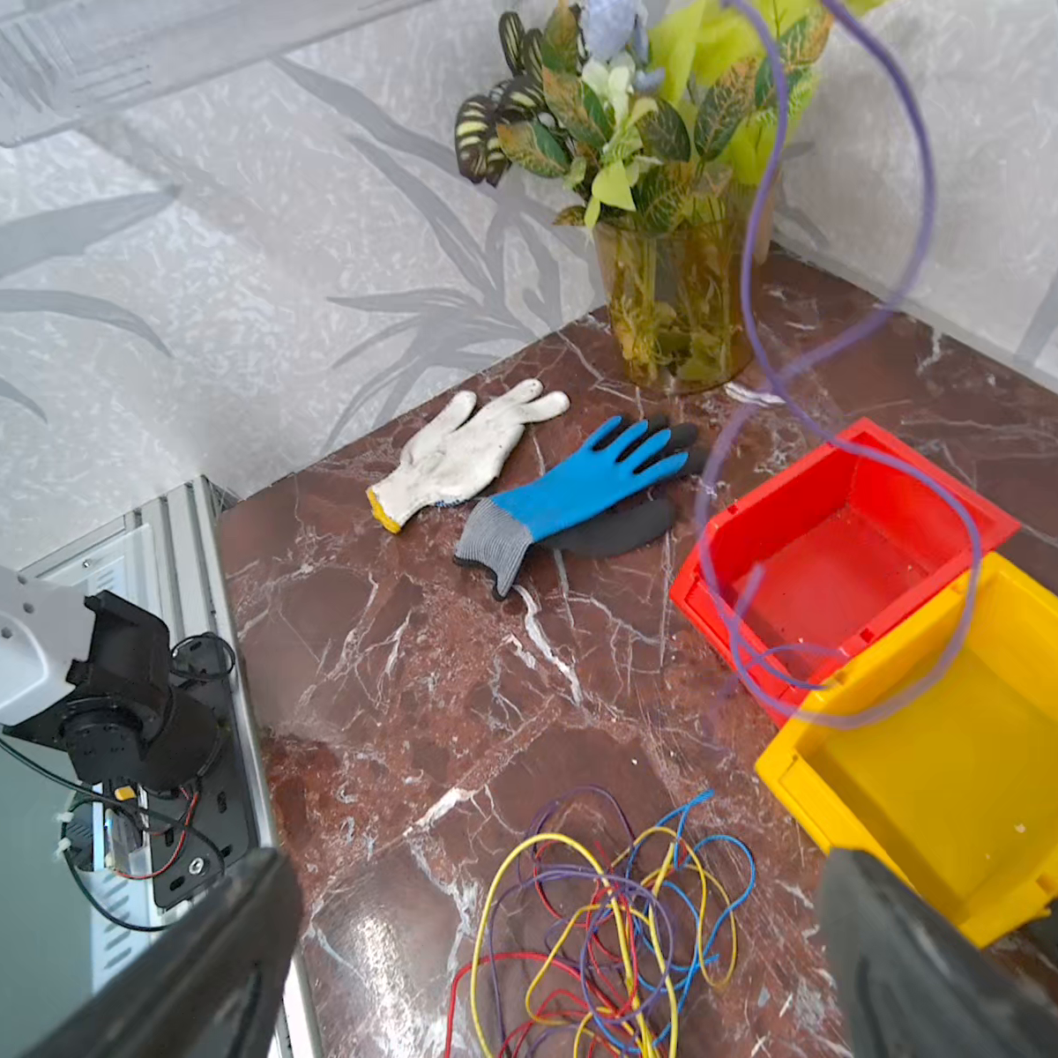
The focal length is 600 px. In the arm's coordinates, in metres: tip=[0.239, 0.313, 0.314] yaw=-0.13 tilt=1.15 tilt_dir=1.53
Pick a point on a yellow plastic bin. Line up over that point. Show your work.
Yellow plastic bin: at (990, 784)
Where the gripper would land: (668, 997)
Error right in the image ≈ 0.200 m
Error up in the image ≈ 0.096 m
Image right, in the arm's axes = (cos(yaw), sin(yaw)) = (cos(-0.13), sin(-0.13)) = (0.992, -0.130)
Image up, in the arm's axes = (-sin(yaw), cos(yaw)) = (0.130, 0.992)
Move = error right × image right + error up × image up = 0.200 × (0.992, -0.130) + 0.096 × (0.130, 0.992) = (0.211, 0.069) m
Goal = tip + move = (0.239, 0.313) + (0.211, 0.069) = (0.450, 0.382) m
Distance to move = √(0.211² + 0.069²) = 0.222 m
Lined up before the move (within 0.02 m)? 0.222 ≥ 0.02, so no
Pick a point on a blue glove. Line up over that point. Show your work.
Blue glove: at (614, 468)
Where the gripper would land: (668, 997)
Error right in the image ≈ -0.008 m
Error up in the image ≈ 0.350 m
Image right, in the arm's axes = (cos(yaw), sin(yaw)) = (cos(-0.13), sin(-0.13)) = (0.992, -0.130)
Image up, in the arm's axes = (-sin(yaw), cos(yaw)) = (0.130, 0.992)
Move = error right × image right + error up × image up = -0.008 × (0.992, -0.130) + 0.350 × (0.130, 0.992) = (0.038, 0.348) m
Goal = tip + move = (0.239, 0.313) + (0.038, 0.348) = (0.277, 0.661) m
Distance to move = √(0.038² + 0.348²) = 0.350 m
Lined up before the move (within 0.02 m)? 0.350 ≥ 0.02, so no
